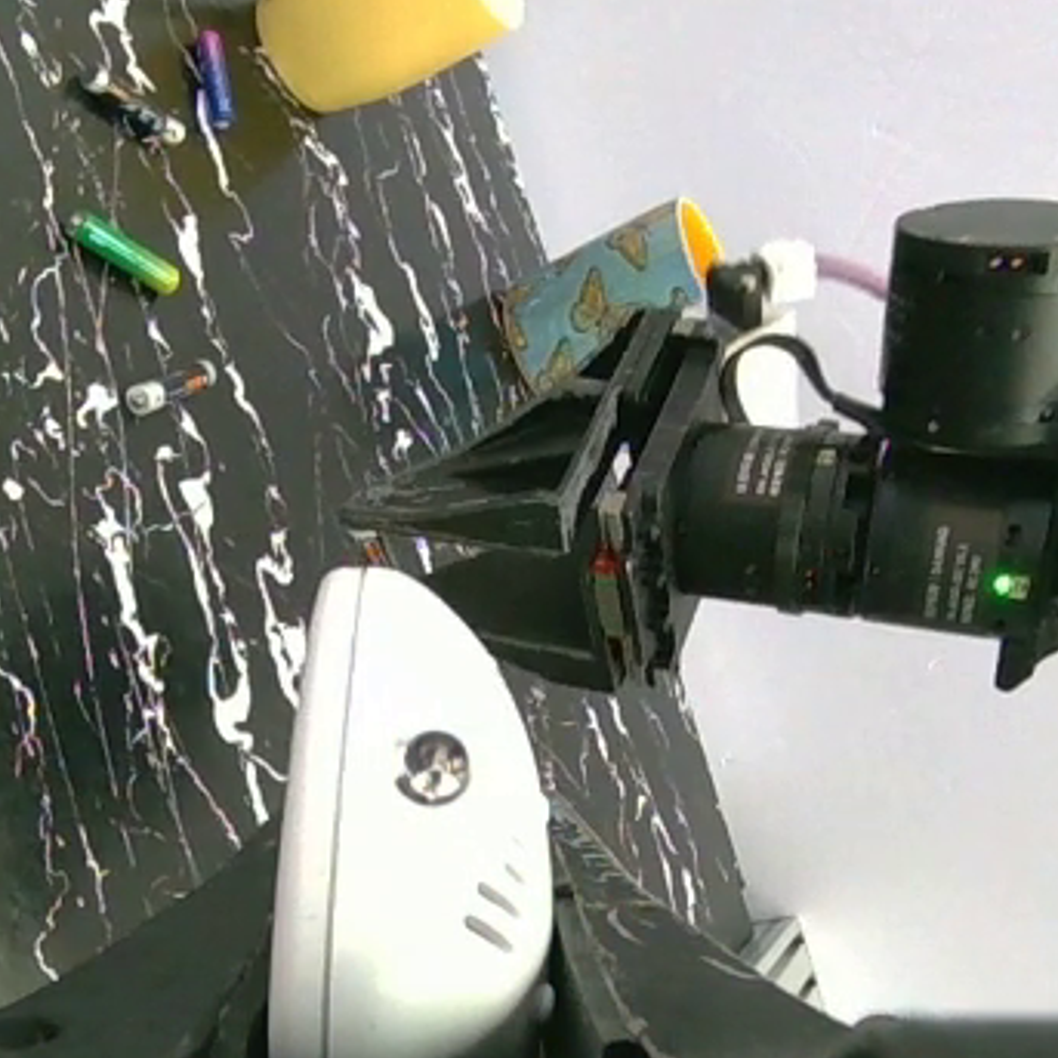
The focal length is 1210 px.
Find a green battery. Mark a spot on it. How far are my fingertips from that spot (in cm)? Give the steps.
Where the fingertips would meet: at (430, 815), depth ≈ 14.9 cm
Green battery: at (94, 232), depth ≈ 39.6 cm
Forward = object depth - fingertip depth = 39.6 - 14.9 = 24.7 cm
Right of the fingertips ≈ -11.4 cm
Down from the fingertips ≈ -16.0 cm
Distance = sqrt(forward^2 + right^2 + down^2) = sqrt(24.7^2 + (-11.4)^2 + (-16.0)^2) = 31.6 cm
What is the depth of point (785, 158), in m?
0.78
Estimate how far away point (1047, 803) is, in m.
0.75
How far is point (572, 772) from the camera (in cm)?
60.5
